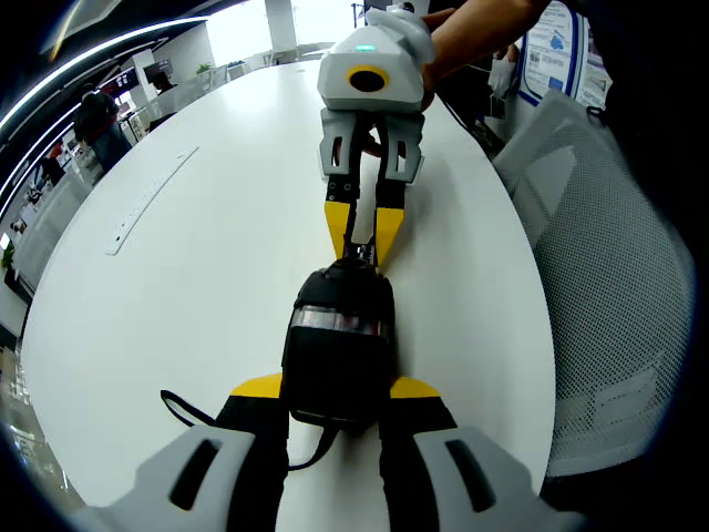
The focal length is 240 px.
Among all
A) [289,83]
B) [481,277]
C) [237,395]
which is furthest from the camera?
[289,83]

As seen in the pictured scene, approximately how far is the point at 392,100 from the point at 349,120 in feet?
0.144

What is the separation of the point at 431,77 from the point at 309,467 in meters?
0.338

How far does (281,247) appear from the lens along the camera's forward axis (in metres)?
0.219

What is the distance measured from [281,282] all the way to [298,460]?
0.479 feet

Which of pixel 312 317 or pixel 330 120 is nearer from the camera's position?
pixel 312 317

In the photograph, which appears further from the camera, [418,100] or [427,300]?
[427,300]

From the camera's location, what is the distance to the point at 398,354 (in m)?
0.162

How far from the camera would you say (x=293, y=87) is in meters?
0.621

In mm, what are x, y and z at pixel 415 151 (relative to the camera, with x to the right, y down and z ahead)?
(55, -90, 159)

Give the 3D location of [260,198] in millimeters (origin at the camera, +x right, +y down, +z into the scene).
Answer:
(-101, -84, 262)

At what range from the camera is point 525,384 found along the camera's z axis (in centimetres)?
13.5

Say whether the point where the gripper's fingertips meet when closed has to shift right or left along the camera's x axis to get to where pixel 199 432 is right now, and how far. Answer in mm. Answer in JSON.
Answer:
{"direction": "left", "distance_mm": 50}

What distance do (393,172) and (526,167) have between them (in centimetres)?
28.9

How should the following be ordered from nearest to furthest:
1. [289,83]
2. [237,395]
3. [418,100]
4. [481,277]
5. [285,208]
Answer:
[237,395] → [418,100] → [481,277] → [285,208] → [289,83]

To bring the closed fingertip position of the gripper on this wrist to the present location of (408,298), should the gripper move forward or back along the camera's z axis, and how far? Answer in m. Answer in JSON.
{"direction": "forward", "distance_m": 0.070}

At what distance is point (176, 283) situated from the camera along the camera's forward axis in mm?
201

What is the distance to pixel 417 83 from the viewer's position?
113 millimetres

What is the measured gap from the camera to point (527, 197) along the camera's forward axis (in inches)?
10.76

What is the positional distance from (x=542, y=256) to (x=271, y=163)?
41.1 centimetres

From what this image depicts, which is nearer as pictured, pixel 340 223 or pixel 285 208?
pixel 340 223

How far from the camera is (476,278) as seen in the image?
0.192 meters

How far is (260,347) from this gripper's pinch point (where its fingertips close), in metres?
0.085

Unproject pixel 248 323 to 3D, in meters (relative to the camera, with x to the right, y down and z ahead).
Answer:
(-0.079, 0.045, 0.178)

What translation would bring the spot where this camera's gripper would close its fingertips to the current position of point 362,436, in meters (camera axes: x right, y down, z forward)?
(0.009, 0.055, 0.014)

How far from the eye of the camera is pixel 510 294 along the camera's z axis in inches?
7.13

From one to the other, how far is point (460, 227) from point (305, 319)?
0.673 ft
